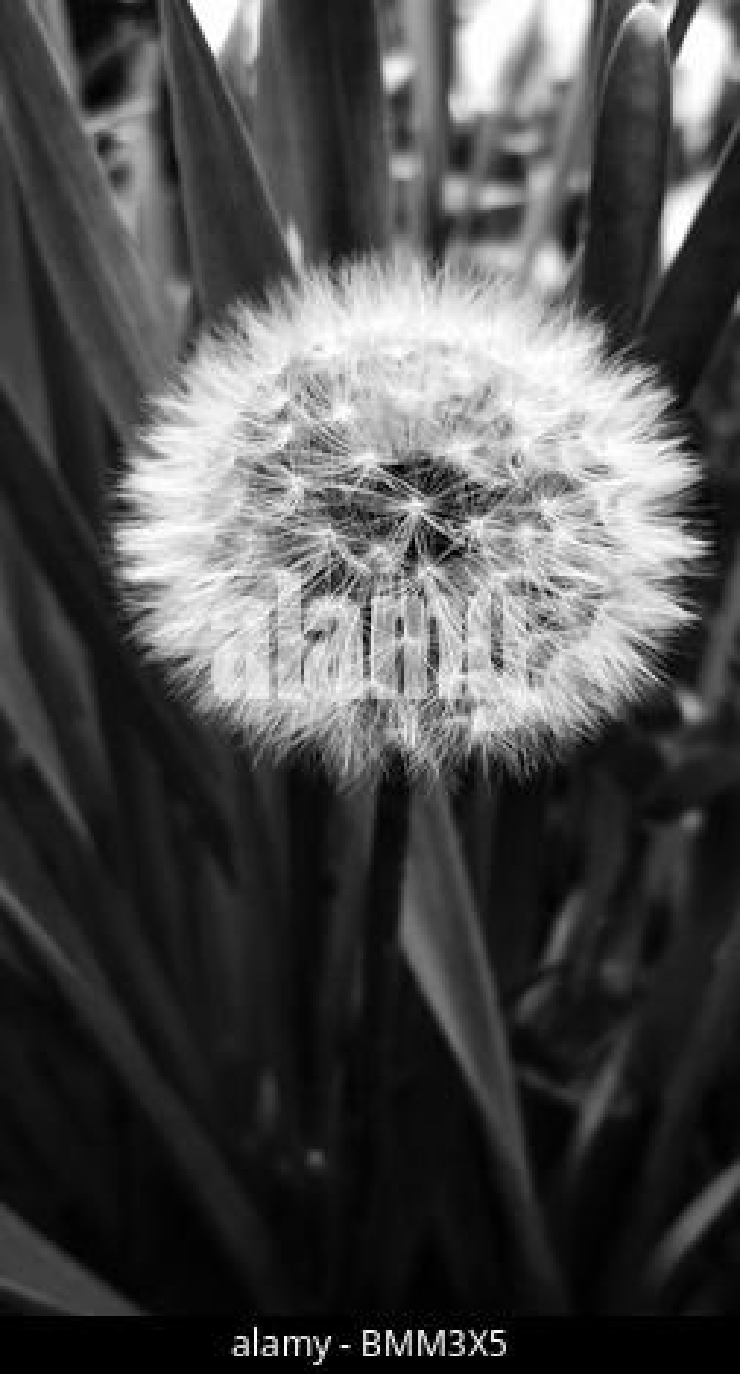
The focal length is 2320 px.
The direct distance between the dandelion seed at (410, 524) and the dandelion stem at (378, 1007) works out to 53mm.
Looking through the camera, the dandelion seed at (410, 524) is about 188mm away.
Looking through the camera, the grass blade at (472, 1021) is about 226mm away.
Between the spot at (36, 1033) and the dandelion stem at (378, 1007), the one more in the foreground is the dandelion stem at (378, 1007).
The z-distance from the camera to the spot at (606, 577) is 195mm.
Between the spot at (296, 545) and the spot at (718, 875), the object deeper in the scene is the spot at (718, 875).
